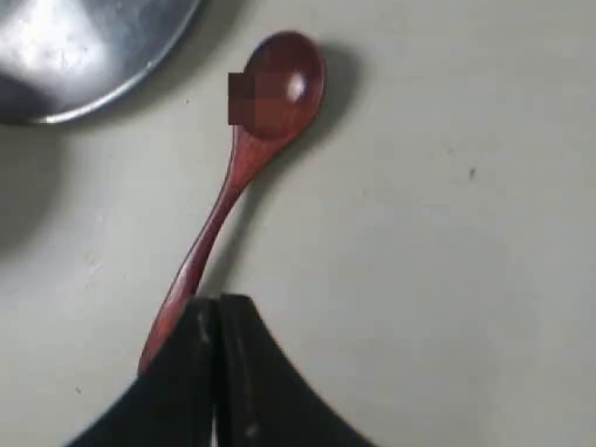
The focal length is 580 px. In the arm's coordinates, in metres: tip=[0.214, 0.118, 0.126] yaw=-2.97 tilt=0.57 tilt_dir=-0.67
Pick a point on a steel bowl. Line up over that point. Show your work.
Steel bowl: at (39, 22)
Going straight down, the gripper lands at: (340, 278)
Gap right in the picture ≈ -0.164 m
Gap up in the picture ≈ 0.128 m
Picture right, in the arm's axes = (cos(yaw), sin(yaw)) = (cos(-2.97), sin(-2.97)) = (-0.985, -0.171)
Picture up, in the arm's axes = (-sin(yaw), cos(yaw)) = (0.171, -0.985)
Move = gap right × picture right + gap up × picture up = -0.164 × (-0.985, -0.171) + 0.128 × (0.171, -0.985) = (0.183, -0.098) m
Goal = tip + move = (0.214, 0.118) + (0.183, -0.098) = (0.397, 0.020) m
Distance to move = √(0.183² + (-0.098)²) = 0.208 m
Lined up before the move (within 0.02 m)? 0.208 ≥ 0.02, so no
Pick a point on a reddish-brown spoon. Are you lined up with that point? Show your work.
Reddish-brown spoon: at (275, 96)
Going straight down, the gripper lands at: (340, 278)
Gap right in the picture ≈ -0.026 m
Gap up in the picture ≈ 0.078 m
Picture right, in the arm's axes = (cos(yaw), sin(yaw)) = (cos(-2.97), sin(-2.97)) = (-0.985, -0.171)
Picture up, in the arm's axes = (-sin(yaw), cos(yaw)) = (0.171, -0.985)
Move = gap right × picture right + gap up × picture up = -0.026 × (-0.985, -0.171) + 0.078 × (0.171, -0.985) = (0.039, -0.072) m
Goal = tip + move = (0.214, 0.118) + (0.039, -0.072) = (0.253, 0.046) m
Distance to move = √(0.039² + (-0.072)²) = 0.082 m
Lined up (within 0.02 m)? 0.082 ≥ 0.02, so no
